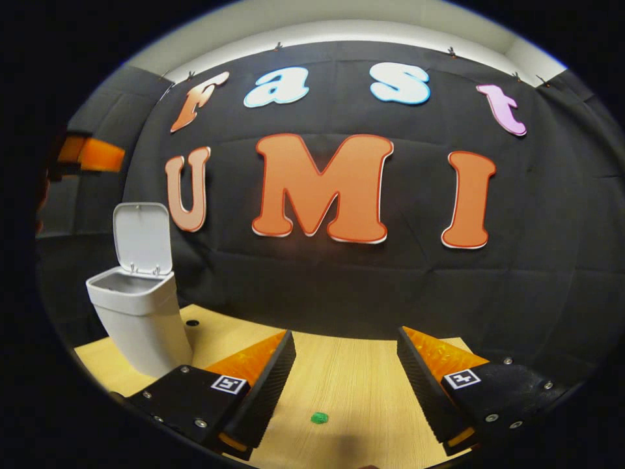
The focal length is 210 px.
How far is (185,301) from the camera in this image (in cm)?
75.2

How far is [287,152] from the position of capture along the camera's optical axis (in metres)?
0.51

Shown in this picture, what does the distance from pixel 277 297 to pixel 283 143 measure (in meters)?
0.51

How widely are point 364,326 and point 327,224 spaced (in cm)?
38.2

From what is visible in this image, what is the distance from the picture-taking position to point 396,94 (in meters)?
0.42

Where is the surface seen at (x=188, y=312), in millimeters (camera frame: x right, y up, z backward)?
(-529, -358, -699)

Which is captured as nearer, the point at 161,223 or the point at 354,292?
the point at 161,223

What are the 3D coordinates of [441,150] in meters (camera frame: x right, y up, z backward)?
(0.317, 0.247, -0.415)

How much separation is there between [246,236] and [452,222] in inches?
22.15

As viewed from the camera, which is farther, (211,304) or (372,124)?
(211,304)

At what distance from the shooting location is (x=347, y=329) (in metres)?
0.60

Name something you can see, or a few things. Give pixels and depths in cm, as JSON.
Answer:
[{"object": "wooden desktop", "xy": [350, 377], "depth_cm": 41.4}]

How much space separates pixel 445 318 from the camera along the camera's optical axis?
49.4 cm

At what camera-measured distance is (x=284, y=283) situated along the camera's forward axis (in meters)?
0.59

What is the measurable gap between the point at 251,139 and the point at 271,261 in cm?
41.2

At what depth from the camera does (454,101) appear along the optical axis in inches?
14.90

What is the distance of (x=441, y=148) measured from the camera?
414mm

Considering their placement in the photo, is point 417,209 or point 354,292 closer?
point 417,209
